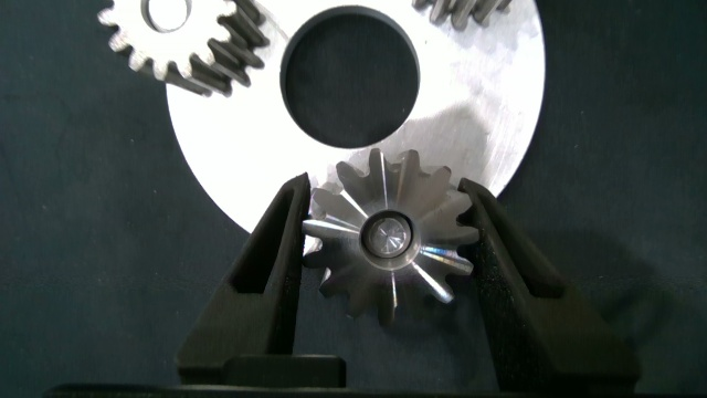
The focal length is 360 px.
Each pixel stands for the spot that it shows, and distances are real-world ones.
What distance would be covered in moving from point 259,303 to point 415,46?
4.19 inches

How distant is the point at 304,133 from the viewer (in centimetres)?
13.7

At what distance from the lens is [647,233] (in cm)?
13.8

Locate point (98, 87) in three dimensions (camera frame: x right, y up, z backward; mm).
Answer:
(-103, 45, -143)

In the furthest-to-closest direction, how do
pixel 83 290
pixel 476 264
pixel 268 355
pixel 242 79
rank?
pixel 83 290 → pixel 242 79 → pixel 476 264 → pixel 268 355

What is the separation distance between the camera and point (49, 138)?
0.147 metres

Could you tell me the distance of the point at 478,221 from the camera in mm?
102

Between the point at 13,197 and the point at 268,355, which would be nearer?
the point at 268,355

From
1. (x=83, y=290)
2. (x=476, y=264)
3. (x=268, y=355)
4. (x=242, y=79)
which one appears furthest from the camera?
(x=83, y=290)

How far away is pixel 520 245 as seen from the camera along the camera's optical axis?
0.300 feet

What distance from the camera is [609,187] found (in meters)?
0.138

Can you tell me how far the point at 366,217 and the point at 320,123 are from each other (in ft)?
0.184

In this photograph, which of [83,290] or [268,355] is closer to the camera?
[268,355]

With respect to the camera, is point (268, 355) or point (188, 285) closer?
point (268, 355)

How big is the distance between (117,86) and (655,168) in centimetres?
21.4

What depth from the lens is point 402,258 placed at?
0.100 m

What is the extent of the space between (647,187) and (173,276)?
0.192m

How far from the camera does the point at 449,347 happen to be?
0.146 meters

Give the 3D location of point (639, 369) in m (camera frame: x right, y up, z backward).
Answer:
(0.053, -0.031, -0.065)

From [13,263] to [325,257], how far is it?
14.6cm

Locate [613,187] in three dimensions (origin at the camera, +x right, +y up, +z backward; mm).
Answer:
(101, 4, -138)

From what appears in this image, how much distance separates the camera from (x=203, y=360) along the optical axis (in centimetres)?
6.4
